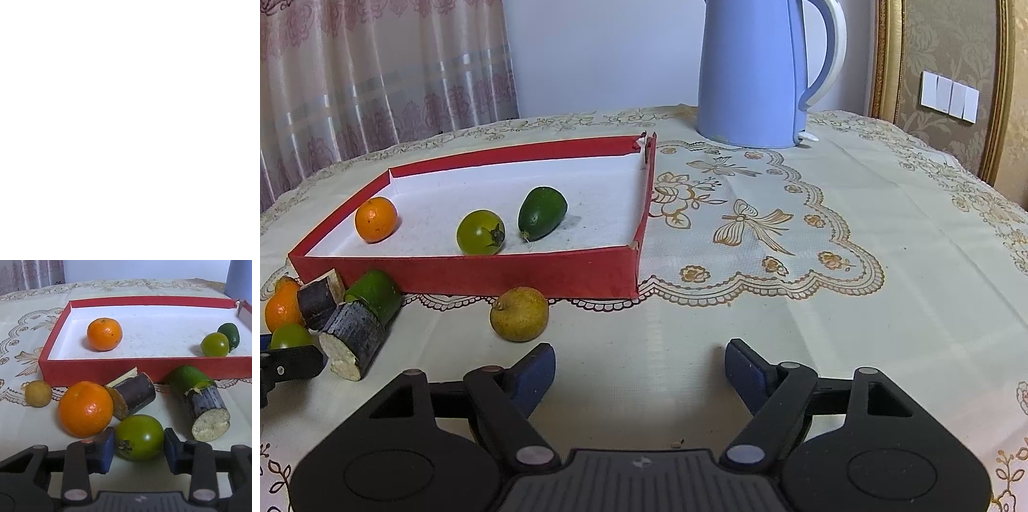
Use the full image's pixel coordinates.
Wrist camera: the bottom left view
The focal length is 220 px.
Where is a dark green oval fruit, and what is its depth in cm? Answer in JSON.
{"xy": [229, 332], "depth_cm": 27.5}
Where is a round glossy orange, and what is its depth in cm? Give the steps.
Location: (104, 333)
Edge pixels: (86, 334), (122, 334)
Size in the image = 122 - 86 = 36 px
Real size ≈ 4.4 cm
Depth = focal length · real size / size in the image = 220 · 4.4 / 36 = 26.9 cm
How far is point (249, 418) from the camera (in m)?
0.187
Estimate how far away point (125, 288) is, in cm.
51.2
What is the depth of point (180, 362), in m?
0.204
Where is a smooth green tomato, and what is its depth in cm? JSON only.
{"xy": [215, 344], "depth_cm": 24.6}
